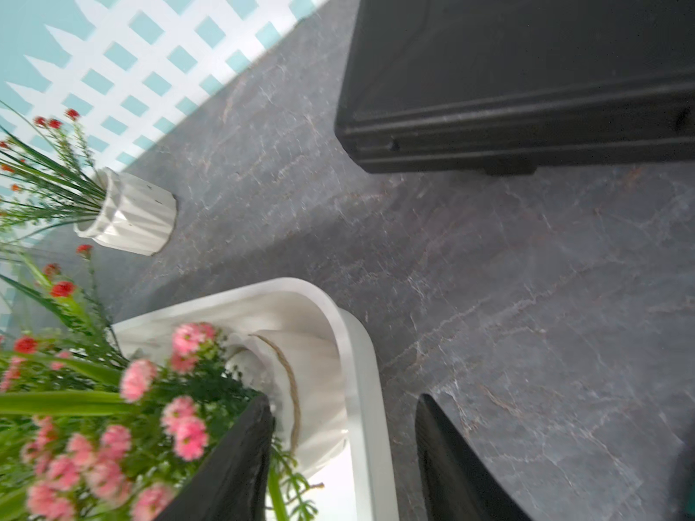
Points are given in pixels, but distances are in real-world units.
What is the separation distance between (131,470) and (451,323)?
177 millimetres

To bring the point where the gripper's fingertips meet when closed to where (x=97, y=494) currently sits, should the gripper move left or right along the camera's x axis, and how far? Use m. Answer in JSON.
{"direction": "left", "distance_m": 0.077}

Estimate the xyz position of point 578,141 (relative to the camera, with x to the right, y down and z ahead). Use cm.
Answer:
(12.2, -5.9, 15.4)

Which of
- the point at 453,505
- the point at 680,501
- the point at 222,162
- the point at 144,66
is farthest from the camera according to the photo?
the point at 144,66

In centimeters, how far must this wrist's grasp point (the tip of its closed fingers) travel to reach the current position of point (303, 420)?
8.2

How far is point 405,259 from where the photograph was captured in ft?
0.74

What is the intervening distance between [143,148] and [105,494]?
0.60m

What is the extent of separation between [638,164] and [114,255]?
2.016ft

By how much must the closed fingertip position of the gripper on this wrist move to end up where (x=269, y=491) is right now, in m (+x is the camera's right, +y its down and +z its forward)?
(-0.032, 0.042, 0.028)

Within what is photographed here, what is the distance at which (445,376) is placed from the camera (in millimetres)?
195

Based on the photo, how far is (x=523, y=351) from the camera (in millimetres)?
178

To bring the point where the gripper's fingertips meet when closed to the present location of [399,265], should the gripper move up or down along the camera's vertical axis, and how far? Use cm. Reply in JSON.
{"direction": "up", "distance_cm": 4.5}

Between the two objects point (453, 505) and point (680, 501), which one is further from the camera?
point (680, 501)

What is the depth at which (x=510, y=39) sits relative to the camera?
15.6 cm

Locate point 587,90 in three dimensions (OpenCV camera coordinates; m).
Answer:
(0.112, -0.074, 0.135)

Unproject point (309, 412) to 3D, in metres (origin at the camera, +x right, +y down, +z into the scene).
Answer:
(-0.022, 0.081, 0.170)

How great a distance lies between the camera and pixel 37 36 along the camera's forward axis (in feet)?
1.17

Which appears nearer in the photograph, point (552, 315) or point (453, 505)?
point (453, 505)

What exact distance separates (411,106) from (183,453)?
188mm

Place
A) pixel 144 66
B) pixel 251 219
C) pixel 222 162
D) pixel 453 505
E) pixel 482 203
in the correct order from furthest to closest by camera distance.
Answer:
pixel 144 66 > pixel 222 162 > pixel 251 219 > pixel 482 203 > pixel 453 505

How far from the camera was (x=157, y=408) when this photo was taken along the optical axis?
106mm

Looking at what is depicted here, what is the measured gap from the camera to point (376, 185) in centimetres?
25.2

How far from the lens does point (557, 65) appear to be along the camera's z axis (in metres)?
0.14

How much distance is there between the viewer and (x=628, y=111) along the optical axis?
5.22 inches

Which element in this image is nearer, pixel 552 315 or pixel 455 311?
pixel 552 315

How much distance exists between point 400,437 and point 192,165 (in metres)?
0.40
